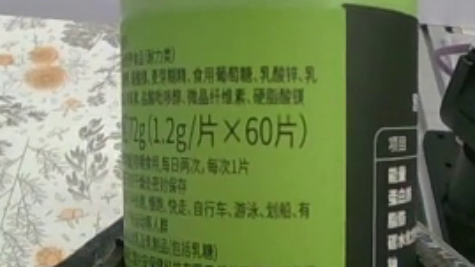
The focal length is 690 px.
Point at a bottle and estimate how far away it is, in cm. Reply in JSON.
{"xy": [271, 156], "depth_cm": 9.5}
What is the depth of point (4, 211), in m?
0.536
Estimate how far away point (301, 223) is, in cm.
9.5
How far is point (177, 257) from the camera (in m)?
0.098
